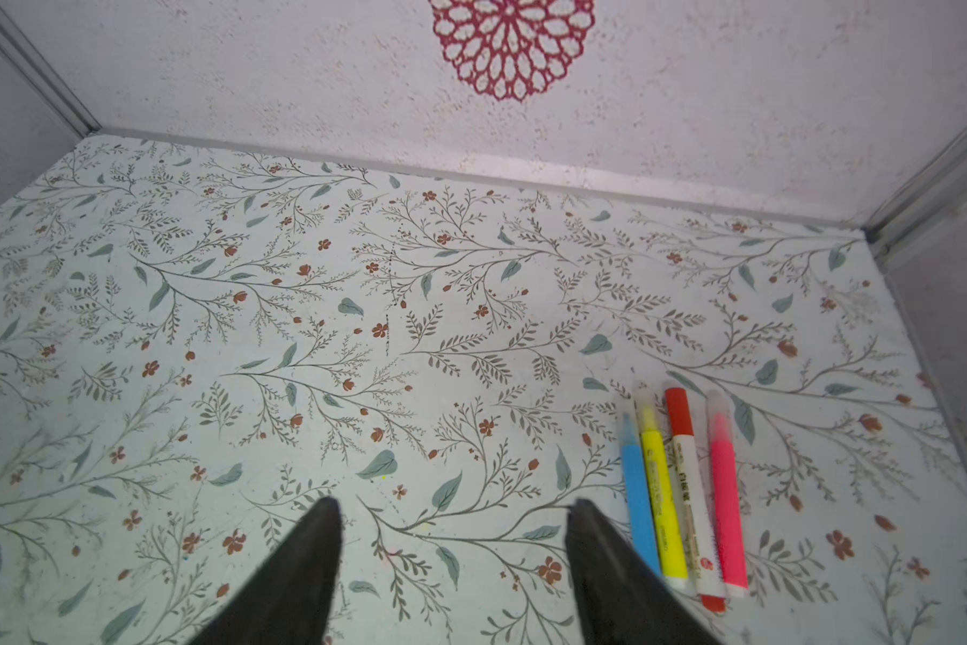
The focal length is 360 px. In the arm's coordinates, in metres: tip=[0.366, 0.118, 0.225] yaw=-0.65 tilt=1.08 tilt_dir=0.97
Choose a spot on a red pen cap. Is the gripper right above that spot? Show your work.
Red pen cap: at (678, 408)
Spot straight below the gripper: (475, 560)
Offset right in the picture ~ 0.175 m
Offset up in the picture ~ 0.098 m
Picture right, in the arm's axes = (cos(yaw), sin(yaw)) = (cos(-0.65), sin(-0.65)) = (0.796, -0.605)
Picture up, in the arm's axes = (-sin(yaw), cos(yaw)) = (0.605, 0.796)
Move = offset right * picture right + offset up * picture up = 0.175 * (0.796, -0.605) + 0.098 * (0.605, 0.796) = (0.199, -0.028) m
Goal = tip + move = (0.366, 0.118) + (0.199, -0.028) = (0.565, 0.090) m
Length of the move = sqrt(0.199**2 + (-0.028)**2) = 0.201 m
Lined up (within 0.02 m)? 0.201 >= 0.02, so no
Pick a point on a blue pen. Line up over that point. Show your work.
Blue pen: at (639, 502)
Spot straight below the gripper: (475, 560)
Offset right in the picture ~ 0.124 m
Offset up in the picture ~ 0.032 m
Picture right, in the arm's axes = (cos(yaw), sin(yaw)) = (cos(-0.65), sin(-0.65)) = (0.796, -0.605)
Picture up, in the arm's axes = (-sin(yaw), cos(yaw)) = (0.605, 0.796)
Move = offset right * picture right + offset up * picture up = 0.124 * (0.796, -0.605) + 0.032 * (0.605, 0.796) = (0.118, -0.050) m
Goal = tip + move = (0.366, 0.118) + (0.118, -0.050) = (0.484, 0.068) m
Length of the move = sqrt(0.118**2 + (-0.050)**2) = 0.128 m
Lined up to begin with (within 0.02 m)? 0.128 >= 0.02, so no
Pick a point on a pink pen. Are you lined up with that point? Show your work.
Pink pen: at (721, 433)
Spot straight below the gripper: (475, 560)
Offset right in the picture ~ 0.202 m
Offset up in the picture ~ 0.078 m
Picture right, in the arm's axes = (cos(yaw), sin(yaw)) = (cos(-0.65), sin(-0.65)) = (0.796, -0.605)
Picture up, in the arm's axes = (-sin(yaw), cos(yaw)) = (0.605, 0.796)
Move = offset right * picture right + offset up * picture up = 0.202 * (0.796, -0.605) + 0.078 * (0.605, 0.796) = (0.208, -0.060) m
Goal = tip + move = (0.366, 0.118) + (0.208, -0.060) = (0.574, 0.058) m
Length of the move = sqrt(0.208**2 + (-0.060)**2) = 0.216 m
Lined up (within 0.02 m)? 0.216 >= 0.02, so no
